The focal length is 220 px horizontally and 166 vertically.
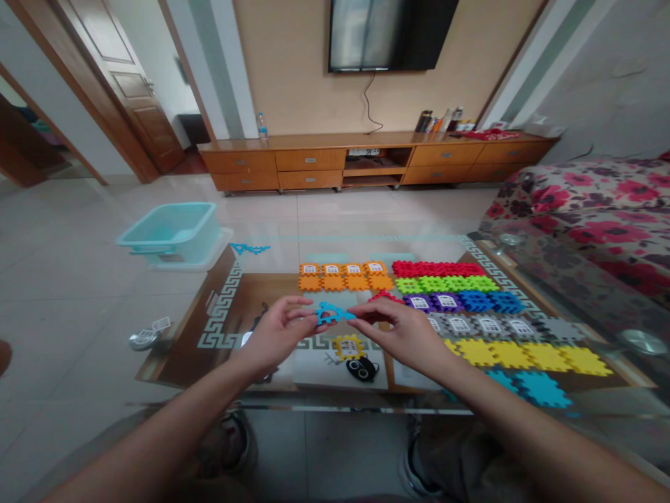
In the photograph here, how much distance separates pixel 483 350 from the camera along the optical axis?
0.417 metres

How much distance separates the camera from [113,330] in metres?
0.841

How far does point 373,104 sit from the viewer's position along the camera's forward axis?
1664 millimetres

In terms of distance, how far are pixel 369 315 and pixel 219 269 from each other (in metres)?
0.556

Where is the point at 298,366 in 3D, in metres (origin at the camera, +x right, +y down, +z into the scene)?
(-0.101, 0.407, 0.572)

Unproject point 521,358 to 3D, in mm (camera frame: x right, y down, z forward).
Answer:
(312, 238, 412)

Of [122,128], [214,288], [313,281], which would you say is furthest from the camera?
[122,128]

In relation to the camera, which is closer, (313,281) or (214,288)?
(313,281)

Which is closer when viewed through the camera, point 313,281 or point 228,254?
point 313,281

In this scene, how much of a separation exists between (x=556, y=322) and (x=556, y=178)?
860mm

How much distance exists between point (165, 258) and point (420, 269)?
25.25 inches

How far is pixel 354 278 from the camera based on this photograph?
536 mm

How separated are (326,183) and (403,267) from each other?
1.458 metres

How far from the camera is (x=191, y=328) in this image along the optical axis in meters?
0.539

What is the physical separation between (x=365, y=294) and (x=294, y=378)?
344 mm

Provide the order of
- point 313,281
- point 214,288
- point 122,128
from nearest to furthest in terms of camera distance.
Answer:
point 313,281 → point 214,288 → point 122,128

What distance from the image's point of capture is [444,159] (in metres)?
1.694

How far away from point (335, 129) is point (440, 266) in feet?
5.856

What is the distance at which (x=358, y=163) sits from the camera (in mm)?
1837

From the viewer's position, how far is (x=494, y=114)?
5.840ft

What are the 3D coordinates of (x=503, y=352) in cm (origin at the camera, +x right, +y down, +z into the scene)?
(28.7, 23.0, 41.6)

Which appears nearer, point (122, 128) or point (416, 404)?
point (416, 404)

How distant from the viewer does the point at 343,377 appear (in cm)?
53.2
